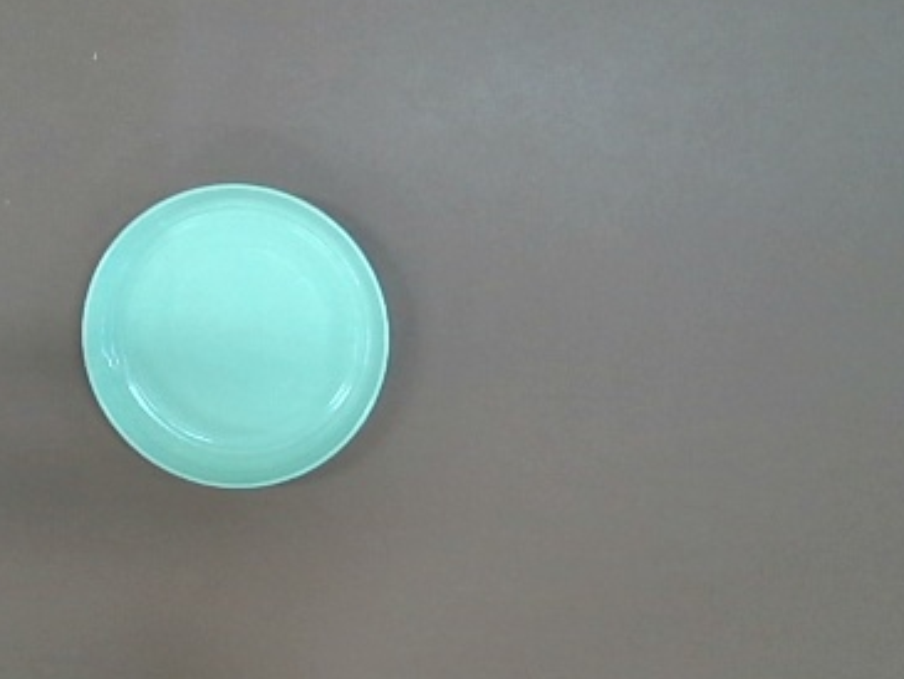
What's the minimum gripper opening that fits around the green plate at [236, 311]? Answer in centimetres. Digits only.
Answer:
19.7
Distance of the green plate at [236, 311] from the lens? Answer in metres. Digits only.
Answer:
0.638
